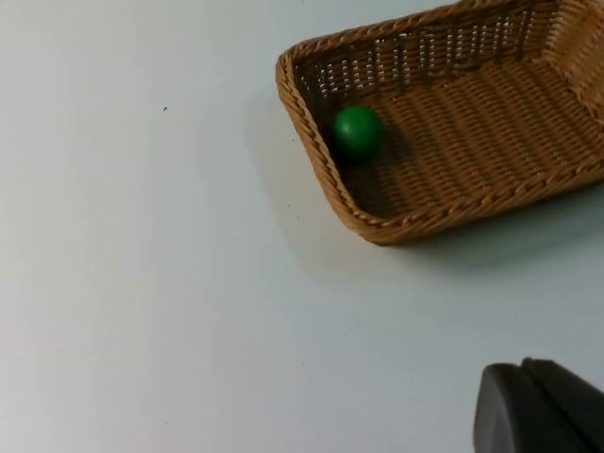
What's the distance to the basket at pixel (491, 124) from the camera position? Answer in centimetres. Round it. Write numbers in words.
Fifty-one centimetres.
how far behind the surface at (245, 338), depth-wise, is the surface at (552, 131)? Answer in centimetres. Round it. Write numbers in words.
Nine centimetres.
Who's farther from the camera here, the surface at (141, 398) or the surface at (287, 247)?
The surface at (287, 247).
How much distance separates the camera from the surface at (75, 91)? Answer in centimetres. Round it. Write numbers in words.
Fifty-three centimetres.
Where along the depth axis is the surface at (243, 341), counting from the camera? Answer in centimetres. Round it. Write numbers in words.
Forty-one centimetres.
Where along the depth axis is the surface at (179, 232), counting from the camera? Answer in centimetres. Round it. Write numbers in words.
Forty-six centimetres.
